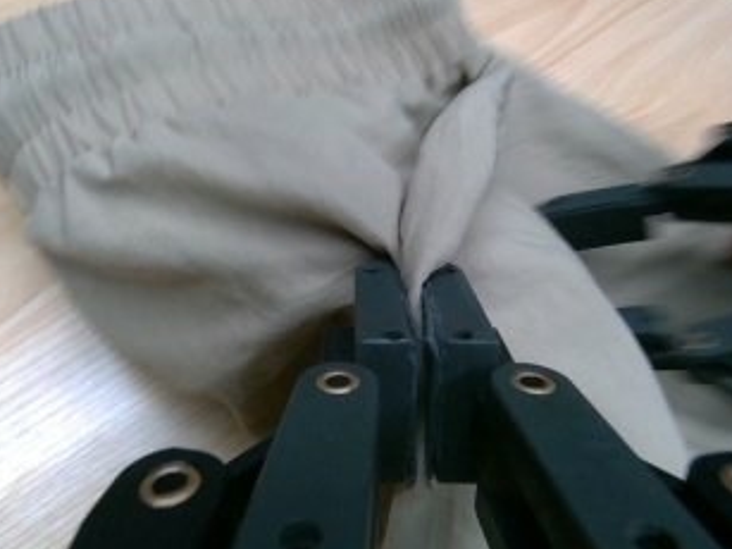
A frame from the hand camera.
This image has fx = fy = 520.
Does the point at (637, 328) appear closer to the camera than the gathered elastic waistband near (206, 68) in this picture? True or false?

True.

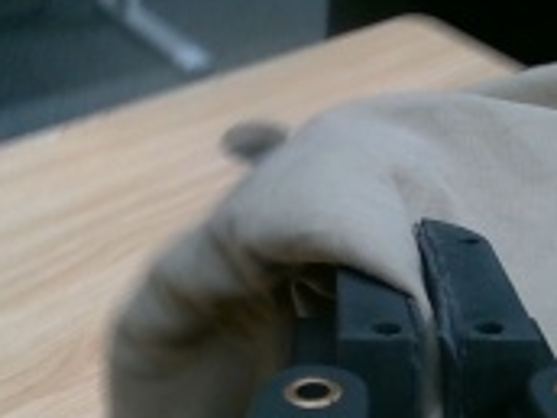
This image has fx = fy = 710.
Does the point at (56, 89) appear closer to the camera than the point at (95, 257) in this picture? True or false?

False.

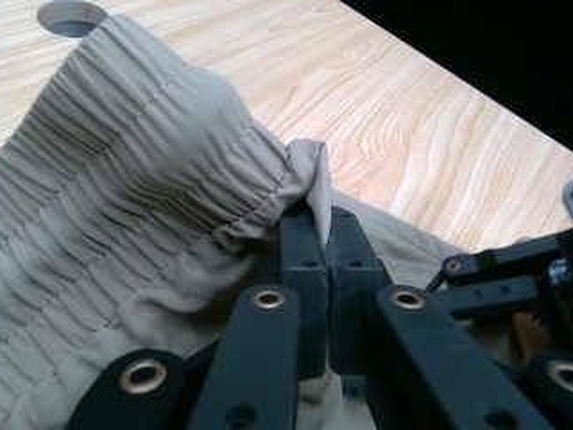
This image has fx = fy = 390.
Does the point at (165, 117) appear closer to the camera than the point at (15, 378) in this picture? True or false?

True.

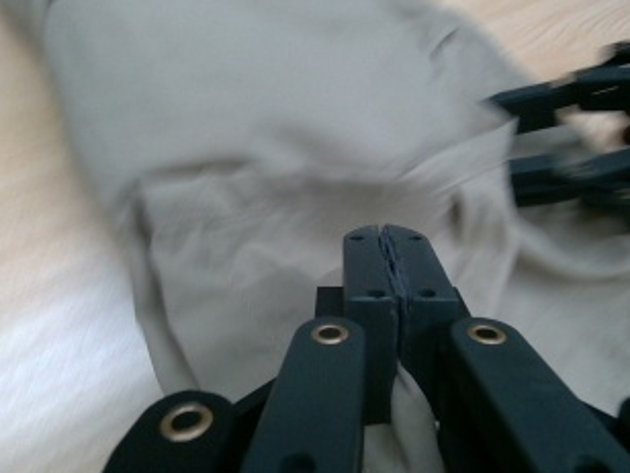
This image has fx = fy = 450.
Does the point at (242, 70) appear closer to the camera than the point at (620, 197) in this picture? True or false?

False.

